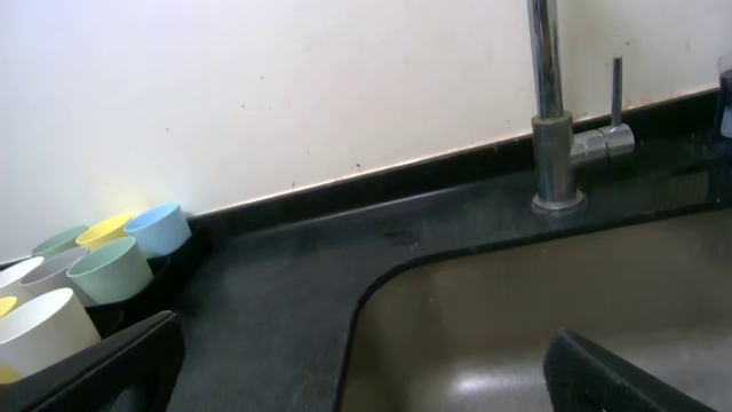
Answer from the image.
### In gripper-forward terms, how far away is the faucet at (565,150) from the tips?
29.3 cm.

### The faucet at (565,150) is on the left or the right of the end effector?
Right.

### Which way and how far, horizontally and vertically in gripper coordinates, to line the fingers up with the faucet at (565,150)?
Right 19.9 cm, down 5.3 cm.

